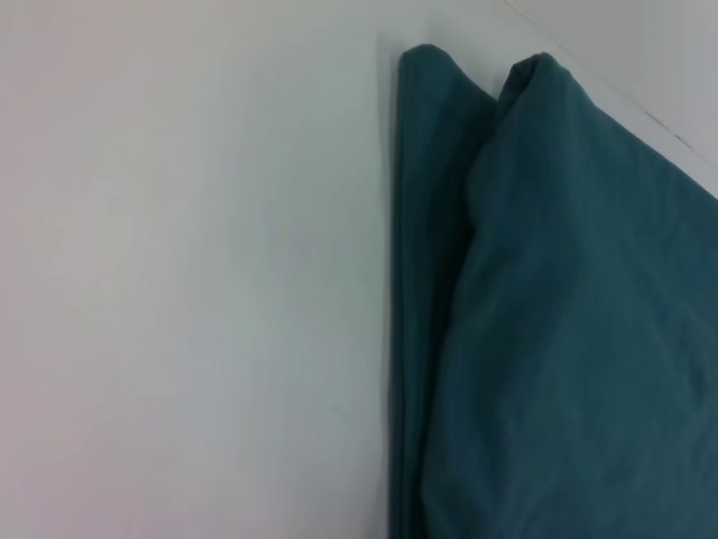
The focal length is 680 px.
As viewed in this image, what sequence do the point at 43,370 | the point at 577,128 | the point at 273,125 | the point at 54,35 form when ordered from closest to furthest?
the point at 43,370 → the point at 54,35 → the point at 273,125 → the point at 577,128

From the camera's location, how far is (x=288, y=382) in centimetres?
19.7

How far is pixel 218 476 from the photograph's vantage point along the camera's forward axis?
175 mm

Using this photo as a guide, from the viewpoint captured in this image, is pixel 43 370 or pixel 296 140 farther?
pixel 296 140

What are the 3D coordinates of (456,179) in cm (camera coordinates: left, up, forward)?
(-4.0, 3.6, 25.9)

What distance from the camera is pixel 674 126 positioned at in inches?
16.70

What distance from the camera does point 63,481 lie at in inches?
6.03

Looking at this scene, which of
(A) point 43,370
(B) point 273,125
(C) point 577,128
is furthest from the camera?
(C) point 577,128

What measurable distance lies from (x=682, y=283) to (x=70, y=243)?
0.254m

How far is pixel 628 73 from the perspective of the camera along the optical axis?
0.407 m

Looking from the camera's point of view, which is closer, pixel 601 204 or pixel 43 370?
pixel 43 370

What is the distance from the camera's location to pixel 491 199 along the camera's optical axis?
24.1cm

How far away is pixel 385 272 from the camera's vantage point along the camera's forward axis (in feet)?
0.769

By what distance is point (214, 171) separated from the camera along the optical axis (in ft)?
0.671

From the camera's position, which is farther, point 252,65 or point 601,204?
point 601,204

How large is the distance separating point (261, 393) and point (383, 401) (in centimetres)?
4.4

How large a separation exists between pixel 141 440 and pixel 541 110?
0.610ft

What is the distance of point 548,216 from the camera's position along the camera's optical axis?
241 millimetres

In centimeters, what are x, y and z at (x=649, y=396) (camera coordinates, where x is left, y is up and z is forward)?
(-11.0, -4.6, 25.6)

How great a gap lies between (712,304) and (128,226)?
26.7 centimetres

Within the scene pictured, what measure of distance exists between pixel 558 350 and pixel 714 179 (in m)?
0.275

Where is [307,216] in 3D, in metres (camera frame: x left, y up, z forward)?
(0.014, 0.019, 0.221)

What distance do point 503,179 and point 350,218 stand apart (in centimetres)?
5.8
